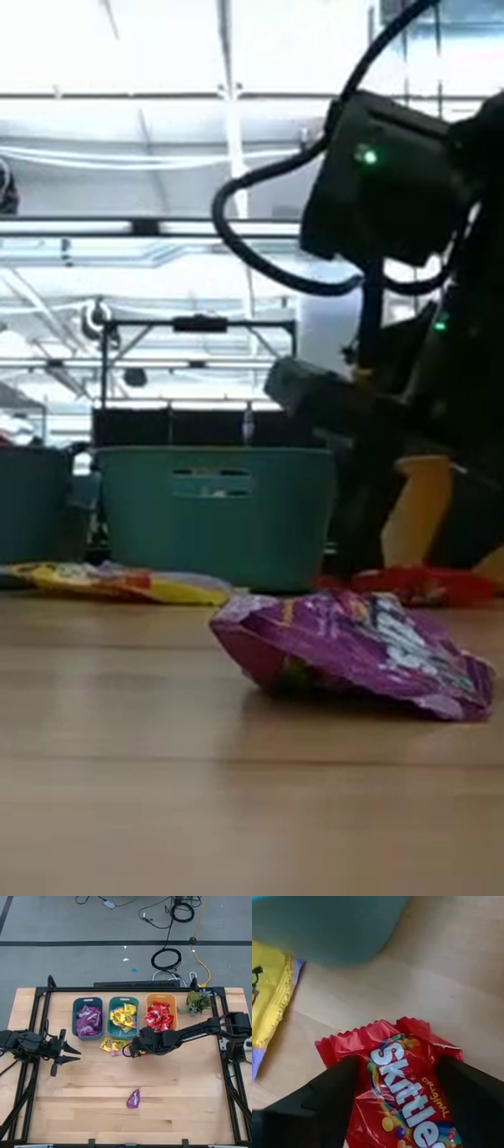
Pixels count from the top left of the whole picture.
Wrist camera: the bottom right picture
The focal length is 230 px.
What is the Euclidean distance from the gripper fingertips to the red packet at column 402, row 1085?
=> The distance from the fingertips to the red packet at column 402, row 1085 is 24 mm.
